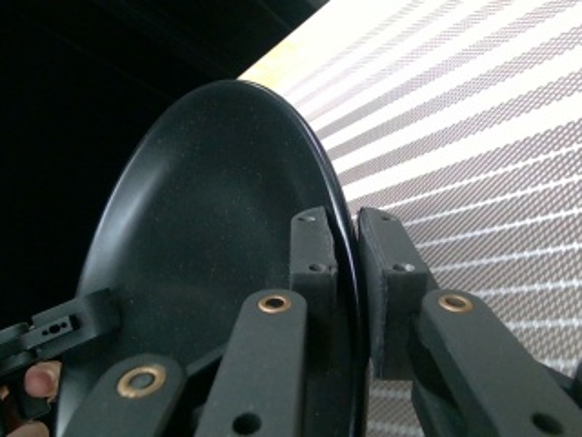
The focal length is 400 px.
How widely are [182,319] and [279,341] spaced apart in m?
0.140

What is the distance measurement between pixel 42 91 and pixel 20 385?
1.100m

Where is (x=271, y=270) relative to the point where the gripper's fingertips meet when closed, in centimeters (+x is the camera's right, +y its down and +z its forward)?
(-2.2, 1.3, 4.0)

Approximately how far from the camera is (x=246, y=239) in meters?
0.170

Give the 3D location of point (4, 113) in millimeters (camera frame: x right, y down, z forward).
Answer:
(-724, -265, 1031)

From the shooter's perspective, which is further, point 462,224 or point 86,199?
point 86,199

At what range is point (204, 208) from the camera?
7.68 inches

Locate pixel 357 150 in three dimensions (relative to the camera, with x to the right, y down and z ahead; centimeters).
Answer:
(4.1, -4.2, 24.3)

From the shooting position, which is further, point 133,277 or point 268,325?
point 133,277

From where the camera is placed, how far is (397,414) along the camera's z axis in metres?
0.160

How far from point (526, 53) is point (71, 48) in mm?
1265

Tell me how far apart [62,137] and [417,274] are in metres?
1.261

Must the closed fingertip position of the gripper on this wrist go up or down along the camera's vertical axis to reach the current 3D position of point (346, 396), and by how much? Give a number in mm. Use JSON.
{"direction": "down", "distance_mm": 32}

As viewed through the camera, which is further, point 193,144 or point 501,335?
point 193,144

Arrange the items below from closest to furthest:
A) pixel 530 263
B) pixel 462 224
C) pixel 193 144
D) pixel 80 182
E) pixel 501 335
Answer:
pixel 501 335
pixel 530 263
pixel 462 224
pixel 193 144
pixel 80 182

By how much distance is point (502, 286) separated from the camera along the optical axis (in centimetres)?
14.5

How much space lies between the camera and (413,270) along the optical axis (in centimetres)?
7.3

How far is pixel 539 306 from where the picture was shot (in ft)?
0.437

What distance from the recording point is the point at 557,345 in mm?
125

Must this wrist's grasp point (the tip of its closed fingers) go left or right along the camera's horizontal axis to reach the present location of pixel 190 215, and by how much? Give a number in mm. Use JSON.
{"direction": "left", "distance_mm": 65}

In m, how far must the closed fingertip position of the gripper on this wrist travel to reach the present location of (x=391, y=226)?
0.024

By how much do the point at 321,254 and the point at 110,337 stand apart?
0.178 m

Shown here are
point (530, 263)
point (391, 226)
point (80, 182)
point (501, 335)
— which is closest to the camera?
point (501, 335)

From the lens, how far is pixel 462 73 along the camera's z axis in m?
0.199

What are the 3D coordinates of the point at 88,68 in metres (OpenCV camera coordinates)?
(-0.582, -0.433, 1.162)

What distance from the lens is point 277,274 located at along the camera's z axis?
0.148 m

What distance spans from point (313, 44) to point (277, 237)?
0.248m
